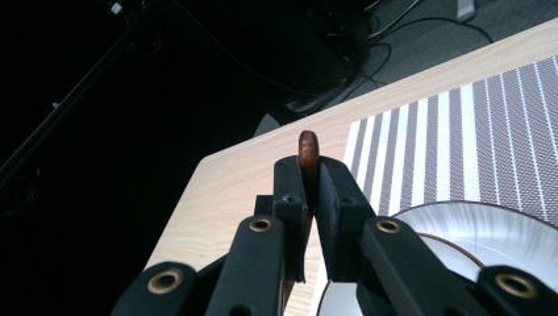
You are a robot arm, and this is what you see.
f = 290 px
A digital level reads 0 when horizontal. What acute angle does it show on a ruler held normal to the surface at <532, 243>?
43 deg.
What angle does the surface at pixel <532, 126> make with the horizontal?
0 deg.
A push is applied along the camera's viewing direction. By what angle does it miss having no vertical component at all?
30 deg.
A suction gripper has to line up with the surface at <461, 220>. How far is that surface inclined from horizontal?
50 deg.
